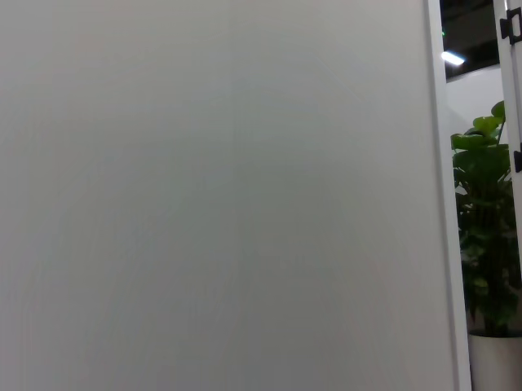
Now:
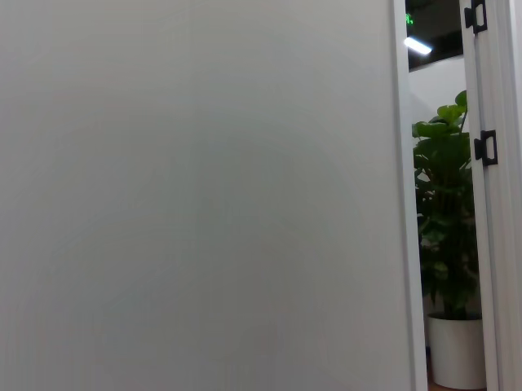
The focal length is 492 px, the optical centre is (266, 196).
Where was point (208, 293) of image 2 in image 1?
[250, 311]
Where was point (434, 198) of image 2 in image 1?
[472, 211]
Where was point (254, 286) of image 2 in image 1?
[295, 303]
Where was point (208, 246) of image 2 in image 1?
[249, 263]
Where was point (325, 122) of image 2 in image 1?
[363, 138]
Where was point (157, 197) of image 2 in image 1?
[200, 215]
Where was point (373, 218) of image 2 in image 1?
[413, 234]
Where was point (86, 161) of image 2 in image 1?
[133, 182]
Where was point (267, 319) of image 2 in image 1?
[308, 337]
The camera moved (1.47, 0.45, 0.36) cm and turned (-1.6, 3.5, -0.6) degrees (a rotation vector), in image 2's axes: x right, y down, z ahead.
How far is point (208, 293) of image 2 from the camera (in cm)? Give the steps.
Same point in image 1: (250, 311)
Lens distortion: small
Without the rotation = (250, 311) rotated by (1.6, -3.5, 0.6) degrees = (219, 297)
Disparity in x = 219 - 208 = 11 px
Pixels from centre = 219 - 266 = -47 px
Depth = (focal length * move right - pixels from centre * move ahead) / disparity = (492 * 1.47 - (-47) * 0.36) / 11 = (723.24 - (-16.92)) / 11 = 740.16 / 11 = 67.3 cm
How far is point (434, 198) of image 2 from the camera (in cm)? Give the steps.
Same point in image 1: (472, 211)
Lens distortion: small
Without the rotation = (472, 211) rotated by (1.6, -3.5, 0.6) degrees = (437, 199)
Disparity in x = 437 - 434 = 3 px, too small to triangulate
Depth by eye: about 254.3 cm
